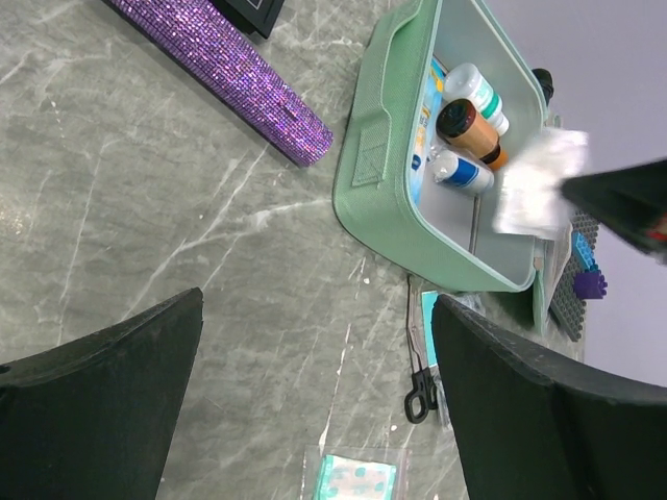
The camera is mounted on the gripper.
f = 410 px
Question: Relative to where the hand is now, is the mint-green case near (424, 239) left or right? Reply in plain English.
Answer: Easy: right.

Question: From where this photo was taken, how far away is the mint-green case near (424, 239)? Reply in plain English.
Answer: That's 32.1 cm.

